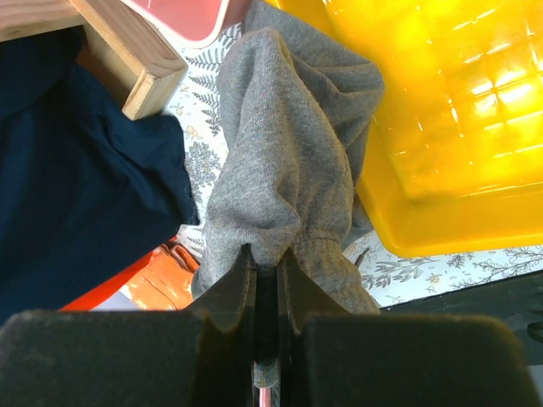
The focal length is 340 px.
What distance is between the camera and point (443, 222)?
0.951 ft

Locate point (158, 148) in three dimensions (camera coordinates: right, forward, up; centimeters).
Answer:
(-14.0, 42.5, 6.9)

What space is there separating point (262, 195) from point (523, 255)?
30.2 centimetres

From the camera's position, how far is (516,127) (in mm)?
253

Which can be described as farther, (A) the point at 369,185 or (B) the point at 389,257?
(B) the point at 389,257

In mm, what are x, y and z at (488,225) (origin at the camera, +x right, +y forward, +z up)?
(166, 259, -17)

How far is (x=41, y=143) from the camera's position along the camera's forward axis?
13.78 inches

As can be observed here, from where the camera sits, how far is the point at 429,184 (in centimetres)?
31.0

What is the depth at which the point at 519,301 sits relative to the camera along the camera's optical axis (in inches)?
13.22

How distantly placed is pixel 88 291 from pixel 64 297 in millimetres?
27

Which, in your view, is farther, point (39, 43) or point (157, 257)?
point (157, 257)

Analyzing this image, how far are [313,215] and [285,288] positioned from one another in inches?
2.71

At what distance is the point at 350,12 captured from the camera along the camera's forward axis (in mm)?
263

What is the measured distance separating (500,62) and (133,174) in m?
0.401

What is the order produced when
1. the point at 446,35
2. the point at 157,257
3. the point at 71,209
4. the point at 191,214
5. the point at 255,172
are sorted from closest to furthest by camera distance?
the point at 255,172, the point at 446,35, the point at 71,209, the point at 191,214, the point at 157,257

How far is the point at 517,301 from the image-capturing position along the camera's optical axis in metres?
0.337

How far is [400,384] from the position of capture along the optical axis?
30 mm

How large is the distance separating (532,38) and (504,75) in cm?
2.5

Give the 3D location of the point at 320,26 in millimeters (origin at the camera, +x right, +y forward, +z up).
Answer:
(38, 261, 134)

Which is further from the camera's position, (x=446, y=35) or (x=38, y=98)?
(x=38, y=98)

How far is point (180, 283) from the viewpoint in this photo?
0.576m

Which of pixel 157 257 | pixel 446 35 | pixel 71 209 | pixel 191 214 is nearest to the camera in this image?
pixel 446 35

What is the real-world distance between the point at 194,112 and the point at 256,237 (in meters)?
0.315
